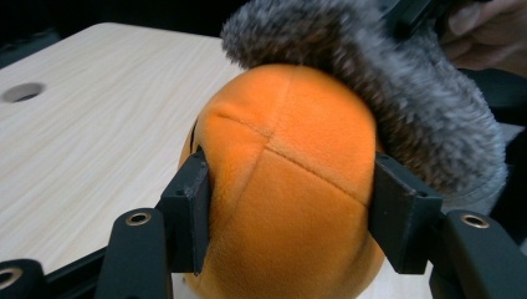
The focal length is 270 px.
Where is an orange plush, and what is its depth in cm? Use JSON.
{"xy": [282, 133], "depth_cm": 8.0}
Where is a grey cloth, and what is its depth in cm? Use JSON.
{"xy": [440, 132], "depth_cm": 10.9}
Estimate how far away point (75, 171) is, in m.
0.270
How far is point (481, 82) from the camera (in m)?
0.309
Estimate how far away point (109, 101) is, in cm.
35.5
